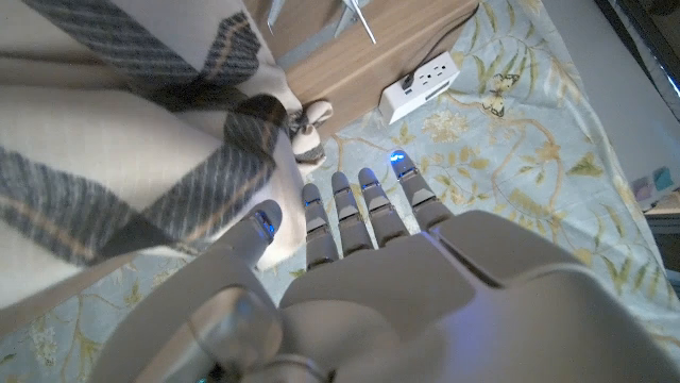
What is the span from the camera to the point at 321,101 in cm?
36.3

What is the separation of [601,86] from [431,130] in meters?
0.37

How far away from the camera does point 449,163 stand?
1.620 ft

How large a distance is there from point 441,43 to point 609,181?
406 millimetres

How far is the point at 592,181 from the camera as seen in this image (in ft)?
1.49

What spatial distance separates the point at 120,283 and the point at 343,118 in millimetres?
604

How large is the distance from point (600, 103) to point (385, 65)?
0.50 m

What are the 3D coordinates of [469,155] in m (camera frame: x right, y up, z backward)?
(0.281, 0.080, -0.496)

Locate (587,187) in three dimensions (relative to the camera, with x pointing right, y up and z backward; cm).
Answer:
(48.7, 1.7, -45.7)

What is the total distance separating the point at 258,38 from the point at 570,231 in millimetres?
610

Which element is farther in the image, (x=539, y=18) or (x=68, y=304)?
(x=68, y=304)

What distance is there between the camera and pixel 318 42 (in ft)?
0.82

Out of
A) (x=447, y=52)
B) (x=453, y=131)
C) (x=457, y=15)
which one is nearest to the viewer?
(x=457, y=15)

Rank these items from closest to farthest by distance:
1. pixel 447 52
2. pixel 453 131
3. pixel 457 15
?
1. pixel 457 15
2. pixel 447 52
3. pixel 453 131

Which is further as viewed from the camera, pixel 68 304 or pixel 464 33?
pixel 68 304

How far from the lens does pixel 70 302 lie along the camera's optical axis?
545mm

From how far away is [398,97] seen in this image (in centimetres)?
43.8

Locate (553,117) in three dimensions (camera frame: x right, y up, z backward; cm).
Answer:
(43.2, 14.5, -46.9)

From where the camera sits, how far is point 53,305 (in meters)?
0.53

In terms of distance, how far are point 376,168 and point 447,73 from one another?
0.670 feet

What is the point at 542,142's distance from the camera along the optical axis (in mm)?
473

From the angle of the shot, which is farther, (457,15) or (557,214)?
(557,214)

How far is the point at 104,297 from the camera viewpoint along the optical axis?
0.54 metres
